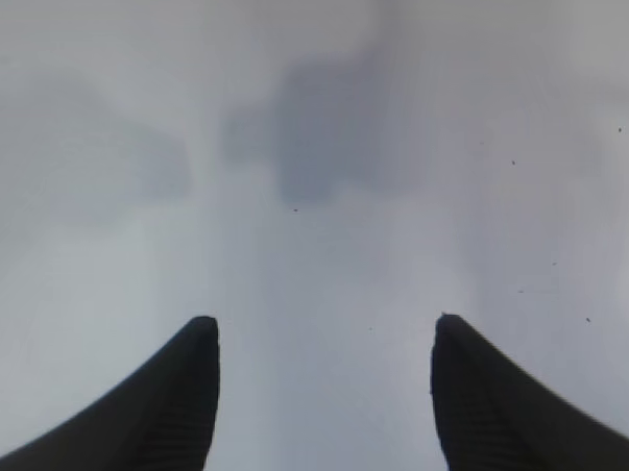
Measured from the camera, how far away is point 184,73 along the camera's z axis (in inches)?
8.80

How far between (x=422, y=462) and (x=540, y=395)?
0.208 meters

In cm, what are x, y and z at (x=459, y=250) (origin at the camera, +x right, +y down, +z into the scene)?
(7.4, 0.8, 26.1)

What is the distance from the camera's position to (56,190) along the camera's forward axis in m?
0.219

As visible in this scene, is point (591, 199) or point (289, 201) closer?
point (289, 201)

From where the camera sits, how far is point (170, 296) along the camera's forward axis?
0.768 ft

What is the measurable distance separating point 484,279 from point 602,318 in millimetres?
75

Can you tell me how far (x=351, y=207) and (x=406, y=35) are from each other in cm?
8.6

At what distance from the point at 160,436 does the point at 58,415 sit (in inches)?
7.03

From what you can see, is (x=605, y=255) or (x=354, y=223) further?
(x=605, y=255)

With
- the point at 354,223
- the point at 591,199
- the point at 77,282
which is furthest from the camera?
the point at 591,199

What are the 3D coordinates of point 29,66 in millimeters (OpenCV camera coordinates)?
(-117, -70, 211)

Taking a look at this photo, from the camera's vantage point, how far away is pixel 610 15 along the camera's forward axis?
262mm

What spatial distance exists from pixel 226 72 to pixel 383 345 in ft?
0.494

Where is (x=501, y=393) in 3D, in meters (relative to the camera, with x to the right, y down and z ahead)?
(0.030, 0.026, 0.084)

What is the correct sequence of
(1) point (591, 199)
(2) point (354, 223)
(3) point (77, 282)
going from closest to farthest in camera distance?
(3) point (77, 282), (2) point (354, 223), (1) point (591, 199)

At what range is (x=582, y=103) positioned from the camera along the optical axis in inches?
10.41

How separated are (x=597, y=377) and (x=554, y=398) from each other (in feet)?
0.796

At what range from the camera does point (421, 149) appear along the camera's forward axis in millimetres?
250

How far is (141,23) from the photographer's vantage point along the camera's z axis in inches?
8.56

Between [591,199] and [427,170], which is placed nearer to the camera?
[427,170]

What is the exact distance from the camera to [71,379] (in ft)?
0.753

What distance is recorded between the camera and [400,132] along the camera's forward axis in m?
0.247
